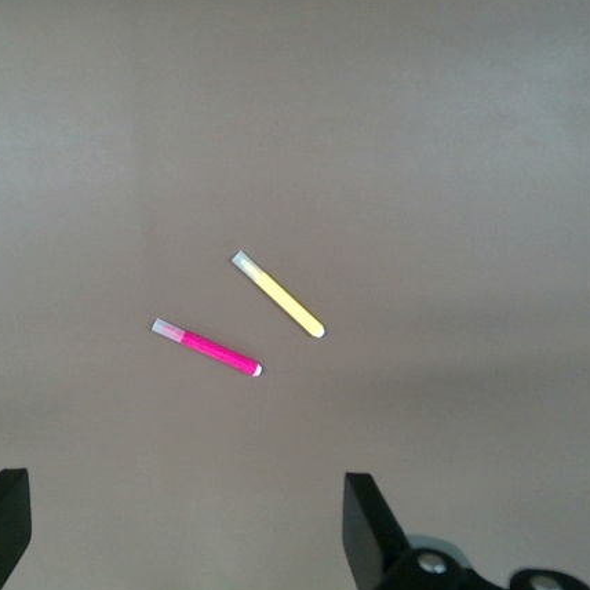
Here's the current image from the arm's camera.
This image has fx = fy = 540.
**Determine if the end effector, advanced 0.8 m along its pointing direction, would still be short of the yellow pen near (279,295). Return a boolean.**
false

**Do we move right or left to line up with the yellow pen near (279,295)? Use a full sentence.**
The yellow pen near (279,295) lies to the gripper's right.

